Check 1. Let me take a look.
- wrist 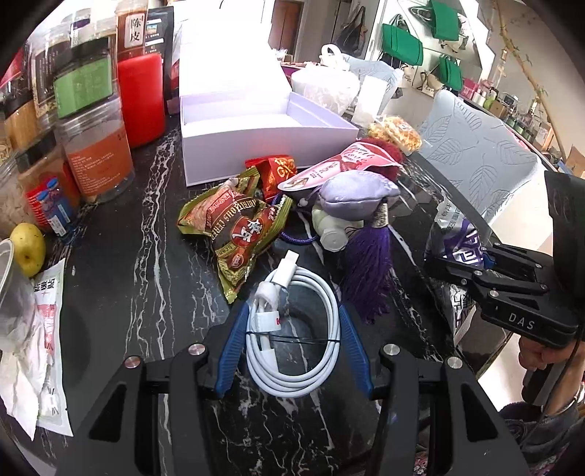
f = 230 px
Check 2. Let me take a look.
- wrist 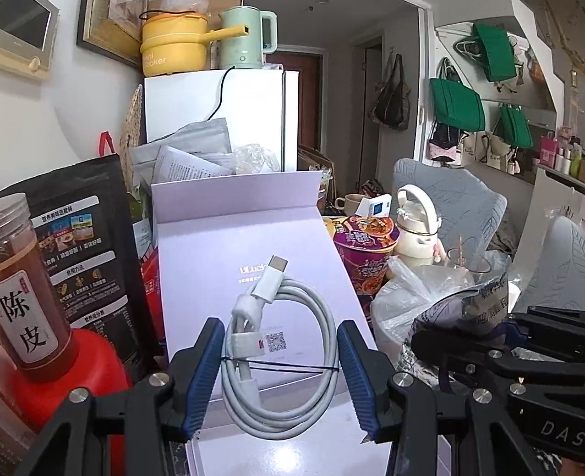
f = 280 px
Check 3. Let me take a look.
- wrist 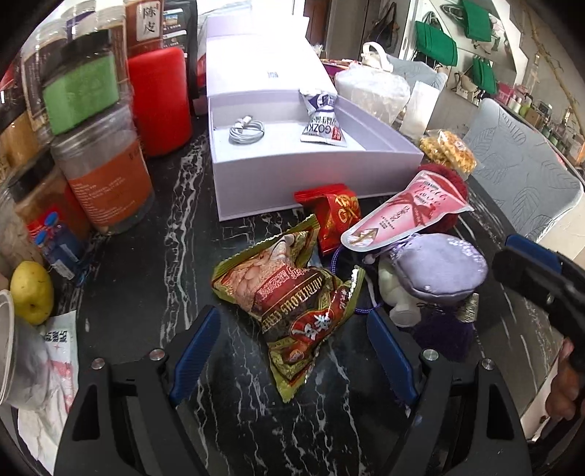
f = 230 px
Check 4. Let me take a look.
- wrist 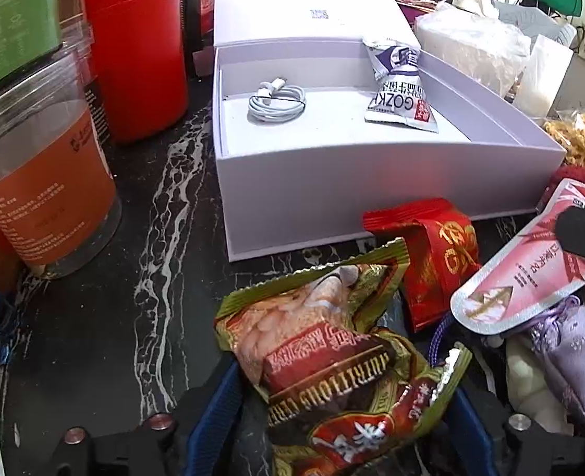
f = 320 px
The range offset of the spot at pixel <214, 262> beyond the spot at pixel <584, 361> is 101 mm.
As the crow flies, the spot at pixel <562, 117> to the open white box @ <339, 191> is 340 mm.
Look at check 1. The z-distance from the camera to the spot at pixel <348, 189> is 143 mm.
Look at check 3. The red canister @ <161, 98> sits 199 mm from the camera.
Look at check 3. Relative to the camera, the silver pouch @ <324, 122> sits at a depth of 287 mm.
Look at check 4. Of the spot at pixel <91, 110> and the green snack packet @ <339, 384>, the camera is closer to the green snack packet @ <339, 384>.
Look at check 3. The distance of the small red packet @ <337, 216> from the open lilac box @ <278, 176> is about 58 mm.
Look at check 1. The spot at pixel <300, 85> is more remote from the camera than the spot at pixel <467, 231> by 235 mm.
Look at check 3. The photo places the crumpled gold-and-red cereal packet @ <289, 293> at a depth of 106 mm.
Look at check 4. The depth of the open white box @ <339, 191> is 145 mm.
